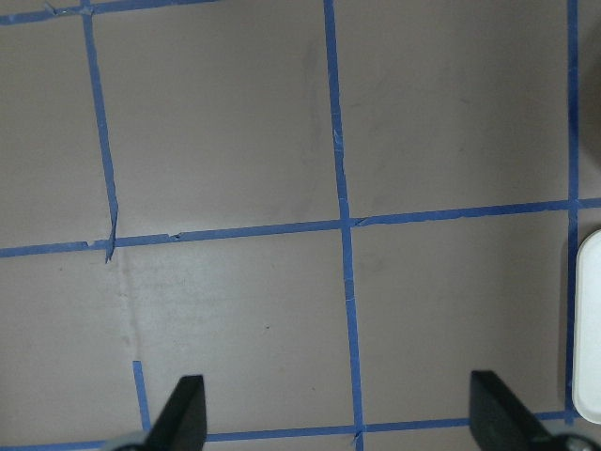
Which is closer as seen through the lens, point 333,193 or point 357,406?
point 333,193

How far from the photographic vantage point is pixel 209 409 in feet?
1.646

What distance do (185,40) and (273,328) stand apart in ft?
1.040

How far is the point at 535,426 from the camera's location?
112mm

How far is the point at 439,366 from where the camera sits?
0.486m

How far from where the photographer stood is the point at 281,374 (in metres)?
0.493

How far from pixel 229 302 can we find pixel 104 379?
175 mm

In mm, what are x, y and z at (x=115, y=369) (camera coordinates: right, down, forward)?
(-218, 169, 496)

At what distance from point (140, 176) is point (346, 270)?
0.796ft

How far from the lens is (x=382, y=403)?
0.495 m

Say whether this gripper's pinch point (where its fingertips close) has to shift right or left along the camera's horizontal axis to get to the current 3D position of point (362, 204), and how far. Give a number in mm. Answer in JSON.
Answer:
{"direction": "right", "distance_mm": 48}

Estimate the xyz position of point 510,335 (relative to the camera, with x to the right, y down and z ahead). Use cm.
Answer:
(22.5, 12.5, 47.8)

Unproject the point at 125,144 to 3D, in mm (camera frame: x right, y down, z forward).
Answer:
(-190, -82, 456)

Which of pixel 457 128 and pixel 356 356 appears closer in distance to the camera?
pixel 457 128

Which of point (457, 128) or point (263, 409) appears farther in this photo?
point (263, 409)

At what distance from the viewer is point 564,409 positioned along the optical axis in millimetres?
490

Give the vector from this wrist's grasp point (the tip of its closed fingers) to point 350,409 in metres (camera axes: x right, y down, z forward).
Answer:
(0.040, 0.154, 0.338)

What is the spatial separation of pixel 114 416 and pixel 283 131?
0.384 meters

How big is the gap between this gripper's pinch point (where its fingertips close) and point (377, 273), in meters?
0.319

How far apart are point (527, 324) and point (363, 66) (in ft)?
1.080

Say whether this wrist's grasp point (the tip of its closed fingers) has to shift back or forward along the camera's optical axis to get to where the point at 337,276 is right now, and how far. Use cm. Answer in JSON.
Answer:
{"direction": "forward", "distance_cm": 31.3}

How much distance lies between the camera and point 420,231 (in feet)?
1.518

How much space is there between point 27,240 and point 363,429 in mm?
433

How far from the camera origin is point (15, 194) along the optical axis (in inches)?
18.37

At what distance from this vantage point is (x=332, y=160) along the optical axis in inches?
17.85
